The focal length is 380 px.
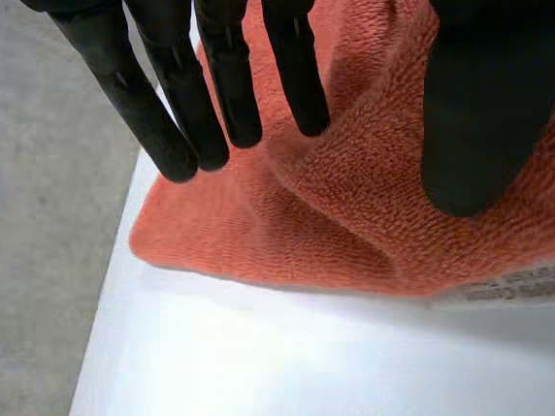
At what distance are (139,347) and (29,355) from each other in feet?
0.728

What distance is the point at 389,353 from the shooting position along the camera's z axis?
0.149 metres

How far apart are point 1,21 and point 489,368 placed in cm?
62.5

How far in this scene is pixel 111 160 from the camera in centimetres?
55.2

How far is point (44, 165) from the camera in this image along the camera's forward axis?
50.1 centimetres

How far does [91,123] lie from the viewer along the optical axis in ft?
1.770

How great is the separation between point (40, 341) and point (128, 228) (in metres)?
0.178

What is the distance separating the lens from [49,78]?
20.19 inches

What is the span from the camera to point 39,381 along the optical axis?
48.6cm

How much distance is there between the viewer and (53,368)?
0.495 meters

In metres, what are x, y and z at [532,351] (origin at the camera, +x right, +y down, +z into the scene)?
(0.076, 0.043, 0.112)

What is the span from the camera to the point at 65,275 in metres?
0.508

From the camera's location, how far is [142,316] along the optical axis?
381 mm

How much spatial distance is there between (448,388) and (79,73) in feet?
1.918

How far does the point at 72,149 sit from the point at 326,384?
491mm

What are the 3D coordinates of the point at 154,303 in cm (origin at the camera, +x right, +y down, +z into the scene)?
(-11.7, 9.1, 36.5)

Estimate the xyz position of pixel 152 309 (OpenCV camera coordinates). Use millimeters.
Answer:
(-118, 97, 363)

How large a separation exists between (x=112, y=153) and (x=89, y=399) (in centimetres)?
32.0
